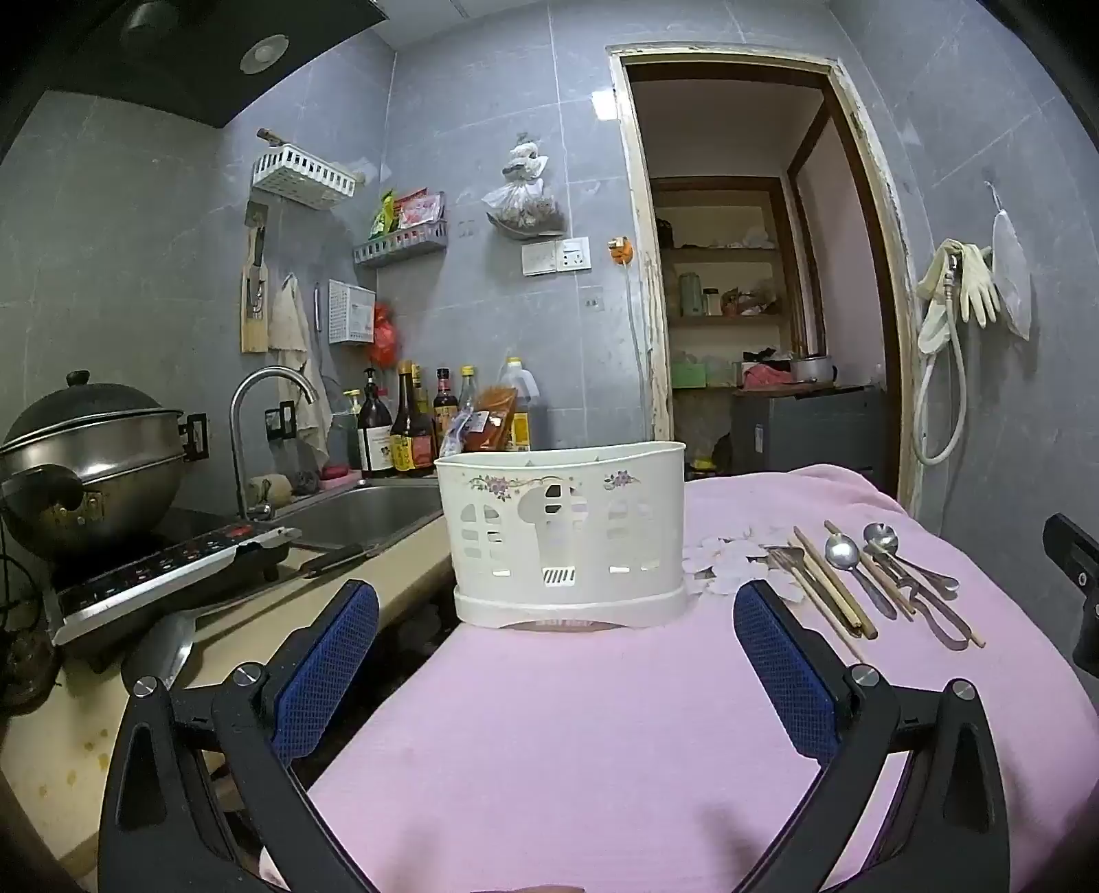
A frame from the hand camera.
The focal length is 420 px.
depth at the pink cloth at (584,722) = 19.5 cm
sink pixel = (365,512)
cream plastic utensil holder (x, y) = (564,536)
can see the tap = yes
